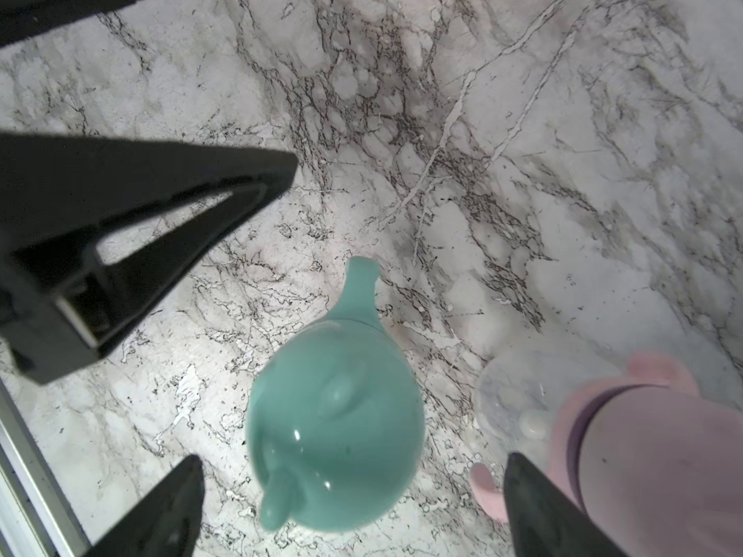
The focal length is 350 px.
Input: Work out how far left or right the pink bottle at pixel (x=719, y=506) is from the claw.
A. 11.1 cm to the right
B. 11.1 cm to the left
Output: A
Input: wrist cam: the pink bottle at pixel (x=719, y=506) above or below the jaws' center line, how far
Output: 1.9 cm down.
